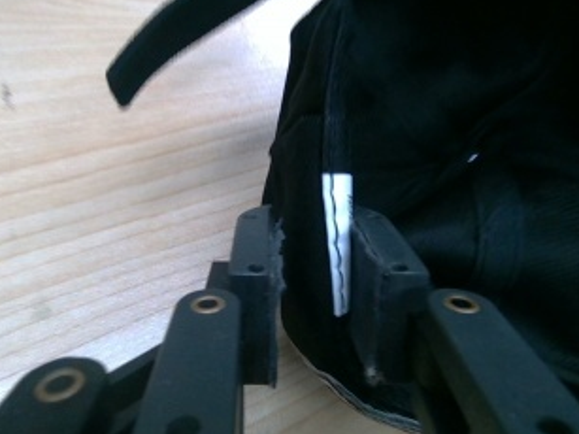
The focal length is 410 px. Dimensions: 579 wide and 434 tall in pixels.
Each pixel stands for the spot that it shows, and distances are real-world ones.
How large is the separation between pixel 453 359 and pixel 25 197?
0.15 meters

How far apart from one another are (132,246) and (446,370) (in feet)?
0.37

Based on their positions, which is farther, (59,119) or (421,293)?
(59,119)

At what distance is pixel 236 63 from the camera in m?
0.20

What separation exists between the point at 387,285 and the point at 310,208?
0.03 metres

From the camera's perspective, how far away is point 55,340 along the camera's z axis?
121mm

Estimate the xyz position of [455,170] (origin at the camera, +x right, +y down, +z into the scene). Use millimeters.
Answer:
(49, -14, 123)

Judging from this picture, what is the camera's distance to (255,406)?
12.5cm

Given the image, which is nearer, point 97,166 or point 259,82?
point 97,166

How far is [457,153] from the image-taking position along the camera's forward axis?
124 millimetres

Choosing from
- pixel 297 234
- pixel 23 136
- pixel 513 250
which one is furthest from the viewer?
pixel 23 136

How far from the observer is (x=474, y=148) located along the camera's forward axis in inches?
4.81

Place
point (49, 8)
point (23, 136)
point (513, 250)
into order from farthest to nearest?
point (49, 8), point (23, 136), point (513, 250)

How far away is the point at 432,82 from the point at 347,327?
7.8cm

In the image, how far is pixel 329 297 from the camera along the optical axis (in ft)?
0.29

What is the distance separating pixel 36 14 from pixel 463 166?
20.8 cm

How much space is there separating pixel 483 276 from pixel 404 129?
0.05 metres

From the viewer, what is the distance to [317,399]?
0.13 m

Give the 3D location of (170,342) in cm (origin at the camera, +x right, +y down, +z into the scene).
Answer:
(-1.8, 1.9, 6.2)

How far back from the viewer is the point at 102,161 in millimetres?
158

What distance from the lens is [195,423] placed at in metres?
0.05

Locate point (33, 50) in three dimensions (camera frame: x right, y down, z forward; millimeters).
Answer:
(-119, -77, 182)

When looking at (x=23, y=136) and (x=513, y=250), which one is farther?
(x=23, y=136)
